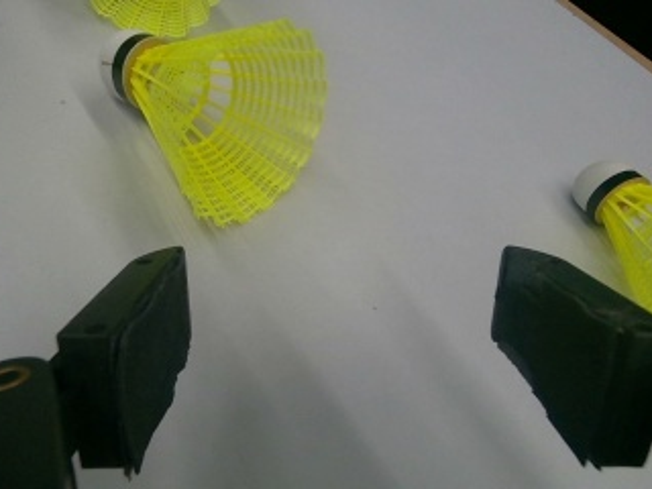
Compare the depth of the surface at (610, 324) and the surface at (536, 76); which is closer to the camera?
[A] the surface at (610, 324)
[B] the surface at (536, 76)
Answer: [A]
Compare the depth of the surface at (481, 239) and the surface at (457, 41); which is closer to the camera?
[A] the surface at (457, 41)
[B] the surface at (481, 239)
Answer: [B]
Compare the depth of the surface at (555, 104) and the surface at (463, 388); which is closer to the camera?
[A] the surface at (555, 104)
[B] the surface at (463, 388)
Answer: [B]
How much distance separates the camera from the surface at (290, 347)?
[A] 135 mm
[B] 258 mm
Answer: [A]
How distant is the surface at (610, 324) from the surface at (290, 347)?
[A] 88 mm
[B] 45 mm
Answer: [A]
Quick check: how far is the surface at (463, 388) from the surface at (457, 41)?
[A] 118 mm
[B] 453 mm
[C] 231 mm
[D] 888 mm
Answer: [C]
